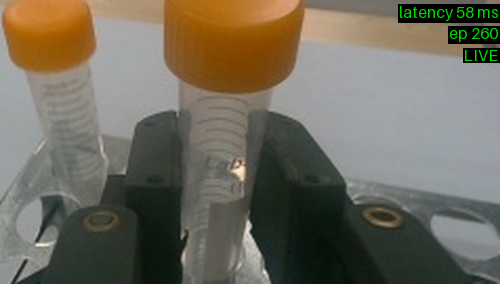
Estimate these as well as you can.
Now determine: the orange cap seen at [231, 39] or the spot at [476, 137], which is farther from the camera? the spot at [476, 137]
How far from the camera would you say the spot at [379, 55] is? 36.0 cm
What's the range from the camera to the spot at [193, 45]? 6.3 cm
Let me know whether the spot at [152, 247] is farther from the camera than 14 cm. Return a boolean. false
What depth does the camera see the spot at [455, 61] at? 36.3 cm
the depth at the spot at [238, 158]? 7.9 cm
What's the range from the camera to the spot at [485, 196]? 25.8 cm
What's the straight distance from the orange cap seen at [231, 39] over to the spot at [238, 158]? 2.5 cm
